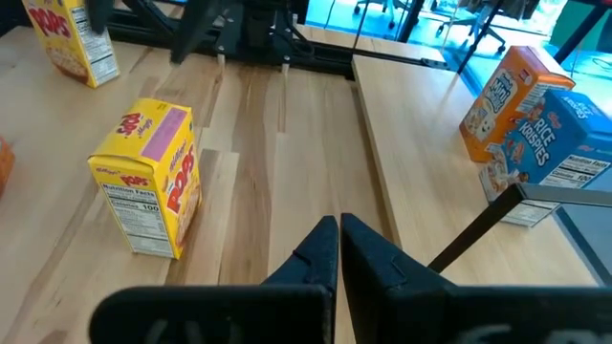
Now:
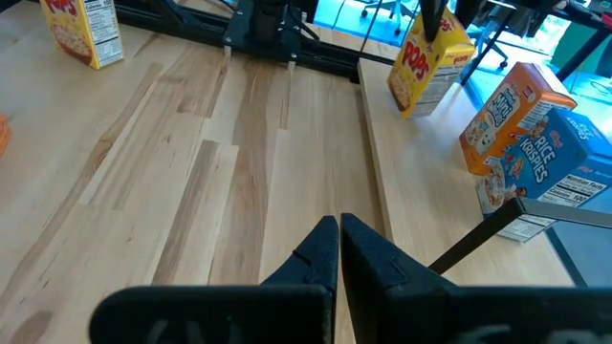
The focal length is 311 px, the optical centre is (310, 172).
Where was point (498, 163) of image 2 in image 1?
[499, 149]
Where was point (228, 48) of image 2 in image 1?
[221, 56]
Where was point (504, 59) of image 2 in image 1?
[502, 43]
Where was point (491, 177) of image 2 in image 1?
[494, 163]
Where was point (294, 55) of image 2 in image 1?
[287, 58]
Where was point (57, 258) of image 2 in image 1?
[68, 277]
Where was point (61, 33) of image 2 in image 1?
[56, 56]
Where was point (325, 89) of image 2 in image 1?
[321, 89]
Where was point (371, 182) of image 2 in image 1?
[373, 179]
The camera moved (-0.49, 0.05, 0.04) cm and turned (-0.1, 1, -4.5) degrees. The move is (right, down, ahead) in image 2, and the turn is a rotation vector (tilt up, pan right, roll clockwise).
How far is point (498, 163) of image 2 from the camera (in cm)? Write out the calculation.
Same point in image 1: (499, 149)
Lens distortion: small
Without the rotation = (499, 149) rotated by (0.1, -1, 4.5) degrees = (493, 163)
Disparity in x = 493 − 498 = -5 px, too small to triangulate
Estimated depth ≈ 34.6 cm
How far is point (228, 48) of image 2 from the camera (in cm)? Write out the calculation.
Same point in image 1: (221, 56)
Lens distortion: small
Without the rotation = (221, 56) rotated by (0.1, -1, 4.5) degrees = (225, 48)
Disparity in x = 225 − 228 = -3 px, too small to triangulate
Estimated depth ≈ 49.5 cm
